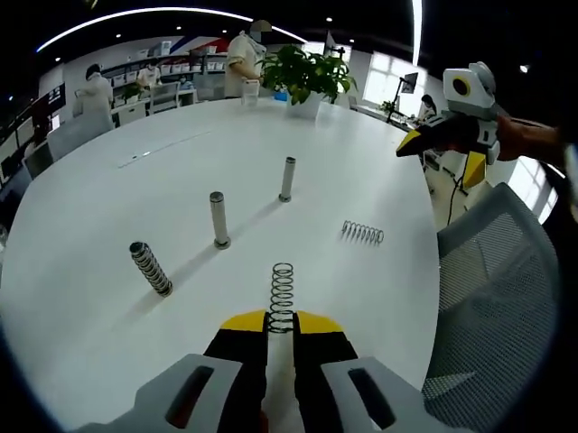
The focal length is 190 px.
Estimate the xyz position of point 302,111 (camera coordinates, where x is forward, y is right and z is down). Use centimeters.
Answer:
(68.3, 7.8, -46.8)

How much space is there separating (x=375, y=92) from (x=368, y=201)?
5.606 meters

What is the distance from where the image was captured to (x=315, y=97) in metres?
0.644

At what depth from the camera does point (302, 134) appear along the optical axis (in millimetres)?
501

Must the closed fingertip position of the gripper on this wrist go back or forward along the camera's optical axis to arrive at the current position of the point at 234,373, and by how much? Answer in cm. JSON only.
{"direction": "back", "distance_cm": 6.7}

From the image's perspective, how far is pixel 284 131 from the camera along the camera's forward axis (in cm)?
50.9

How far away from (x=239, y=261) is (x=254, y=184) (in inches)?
5.32

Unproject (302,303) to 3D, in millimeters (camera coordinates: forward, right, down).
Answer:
(150, 15, 66)

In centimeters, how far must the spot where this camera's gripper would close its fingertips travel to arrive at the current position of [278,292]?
4.0

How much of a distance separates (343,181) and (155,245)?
0.301 metres

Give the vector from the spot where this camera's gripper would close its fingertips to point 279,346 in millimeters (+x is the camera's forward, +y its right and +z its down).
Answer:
(5, -7, 32)

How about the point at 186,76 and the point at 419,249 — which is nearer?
the point at 419,249

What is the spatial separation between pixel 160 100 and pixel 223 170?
287.9 cm

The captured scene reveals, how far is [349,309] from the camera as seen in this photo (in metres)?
0.149

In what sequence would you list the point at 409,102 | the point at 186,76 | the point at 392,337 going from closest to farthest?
the point at 392,337
the point at 409,102
the point at 186,76

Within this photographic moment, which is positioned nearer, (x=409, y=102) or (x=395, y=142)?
(x=395, y=142)

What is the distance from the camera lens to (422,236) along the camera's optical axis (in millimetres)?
239

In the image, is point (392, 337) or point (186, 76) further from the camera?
point (186, 76)

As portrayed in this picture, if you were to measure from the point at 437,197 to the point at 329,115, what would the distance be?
2.574 m

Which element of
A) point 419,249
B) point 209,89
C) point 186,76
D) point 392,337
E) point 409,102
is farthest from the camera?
point 186,76

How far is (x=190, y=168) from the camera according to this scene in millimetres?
291

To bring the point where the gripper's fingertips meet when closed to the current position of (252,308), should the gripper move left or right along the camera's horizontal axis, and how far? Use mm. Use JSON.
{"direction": "left", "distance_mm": 29}

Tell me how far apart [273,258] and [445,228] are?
30.3 centimetres

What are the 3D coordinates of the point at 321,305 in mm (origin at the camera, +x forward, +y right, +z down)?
(151, 32, 69)

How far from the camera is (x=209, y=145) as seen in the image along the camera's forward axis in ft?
1.221

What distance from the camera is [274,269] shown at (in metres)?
0.172

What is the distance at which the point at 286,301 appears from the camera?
150 mm
